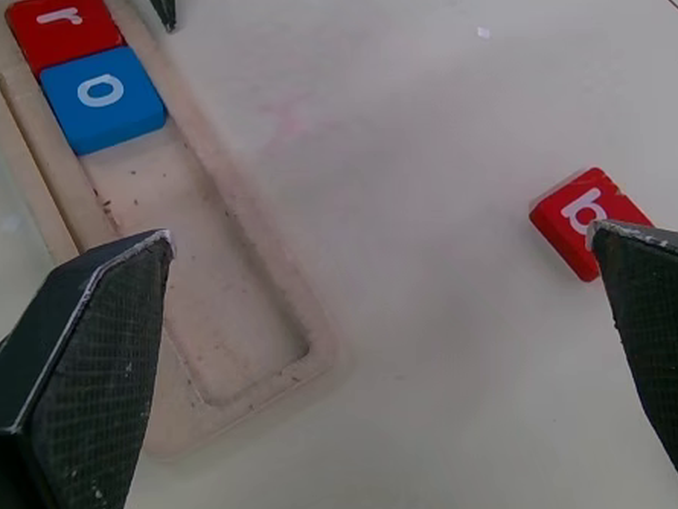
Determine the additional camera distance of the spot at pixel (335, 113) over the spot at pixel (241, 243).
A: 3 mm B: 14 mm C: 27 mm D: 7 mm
C
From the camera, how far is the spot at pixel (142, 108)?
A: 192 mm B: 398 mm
A
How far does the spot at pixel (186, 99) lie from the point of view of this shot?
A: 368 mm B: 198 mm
B
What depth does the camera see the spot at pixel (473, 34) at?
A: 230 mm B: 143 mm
A
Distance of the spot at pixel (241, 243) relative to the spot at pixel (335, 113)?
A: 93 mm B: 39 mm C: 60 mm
C
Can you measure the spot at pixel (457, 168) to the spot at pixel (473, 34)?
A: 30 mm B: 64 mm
B
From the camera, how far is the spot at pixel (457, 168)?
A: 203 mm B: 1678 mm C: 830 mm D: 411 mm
A
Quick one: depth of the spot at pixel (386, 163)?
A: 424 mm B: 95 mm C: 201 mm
C
